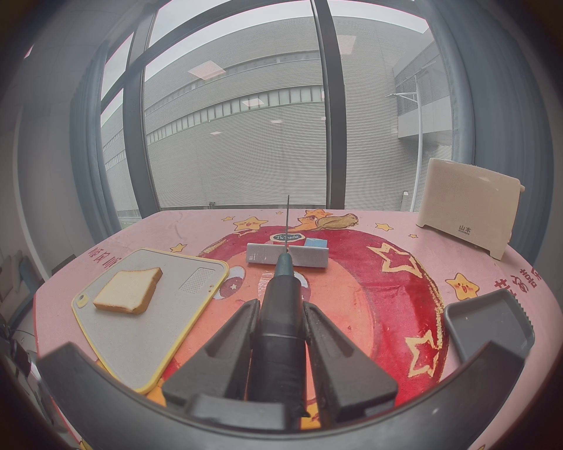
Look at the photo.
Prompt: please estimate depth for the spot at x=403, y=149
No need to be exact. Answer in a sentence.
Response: Its depth is about 0.60 metres.

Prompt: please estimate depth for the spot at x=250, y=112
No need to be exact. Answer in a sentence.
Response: Its depth is about 0.73 metres.

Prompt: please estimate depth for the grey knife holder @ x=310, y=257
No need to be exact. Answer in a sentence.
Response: Its depth is about 0.20 metres.

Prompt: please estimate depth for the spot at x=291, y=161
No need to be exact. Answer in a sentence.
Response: Its depth is about 0.80 metres.

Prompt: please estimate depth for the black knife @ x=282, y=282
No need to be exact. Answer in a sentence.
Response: Its depth is about 0.08 metres.

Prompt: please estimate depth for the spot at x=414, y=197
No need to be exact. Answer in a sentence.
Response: Its depth is about 0.66 metres.

